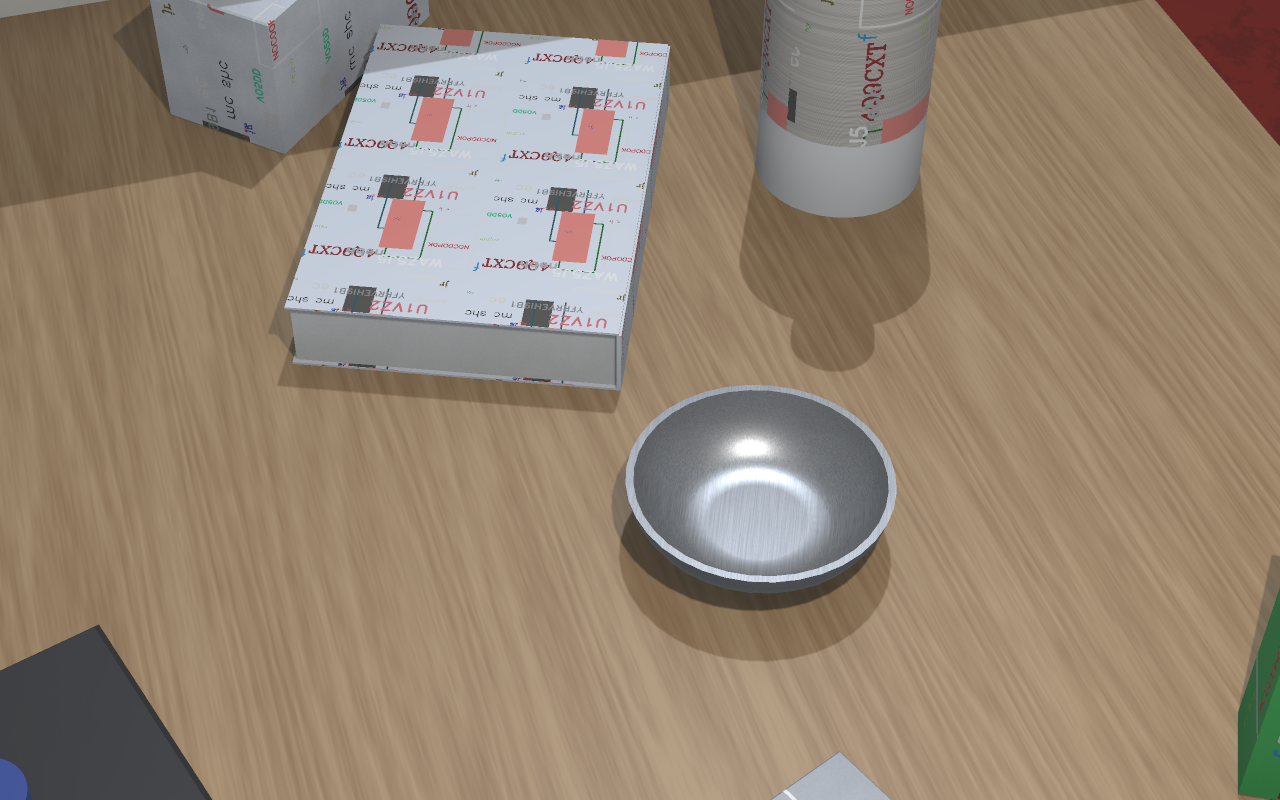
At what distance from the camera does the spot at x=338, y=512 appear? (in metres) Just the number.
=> 0.834
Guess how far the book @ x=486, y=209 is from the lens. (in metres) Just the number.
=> 0.917
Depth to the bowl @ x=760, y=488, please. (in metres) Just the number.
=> 0.840
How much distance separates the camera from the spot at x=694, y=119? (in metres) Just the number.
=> 1.016
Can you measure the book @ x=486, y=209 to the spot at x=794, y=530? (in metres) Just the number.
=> 0.205
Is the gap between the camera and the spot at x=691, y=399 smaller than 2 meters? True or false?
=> true
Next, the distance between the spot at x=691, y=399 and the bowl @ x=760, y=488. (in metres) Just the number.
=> 0.044
